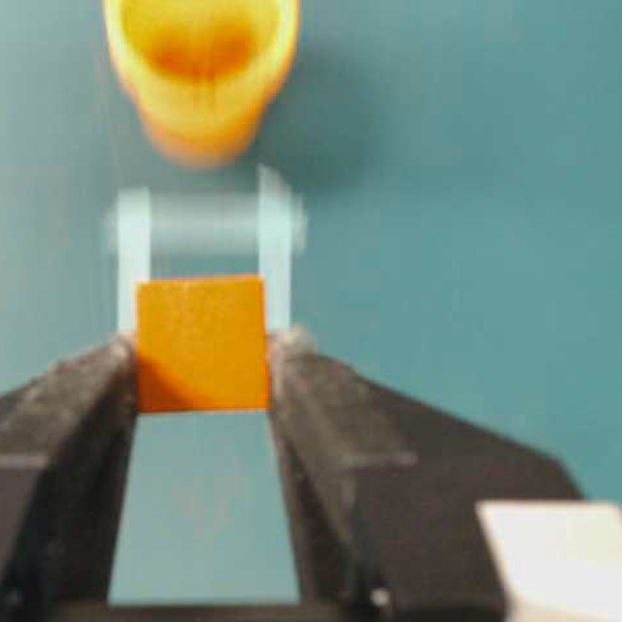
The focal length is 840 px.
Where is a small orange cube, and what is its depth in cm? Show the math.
Pixel: (201, 333)
Opposite edges: (200, 279), (204, 409)
Apparent size = sqrt((204 - 200)**2 + (409 - 279)**2) = 130 px
Real size ~ 2.4 cm
Depth = focal length * real size / apparent size = 840 * 2.4 / 130 = 15.5 cm
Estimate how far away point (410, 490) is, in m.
0.085
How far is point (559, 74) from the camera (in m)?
0.316
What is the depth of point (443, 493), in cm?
8.4
